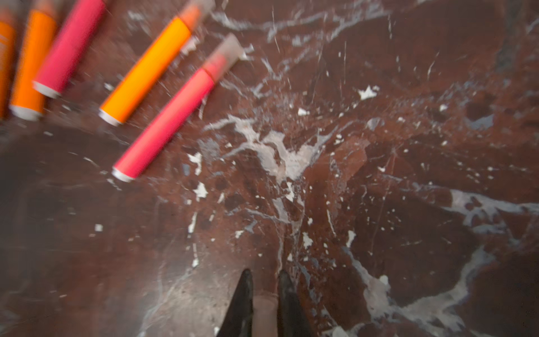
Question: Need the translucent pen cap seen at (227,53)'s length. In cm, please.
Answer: Looks like 3.6 cm.

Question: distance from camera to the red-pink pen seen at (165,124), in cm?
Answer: Approximately 14.4 cm.

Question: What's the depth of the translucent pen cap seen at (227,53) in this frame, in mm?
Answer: About 150 mm.

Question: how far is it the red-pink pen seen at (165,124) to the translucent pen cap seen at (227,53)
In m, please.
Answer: approx 0.071 m

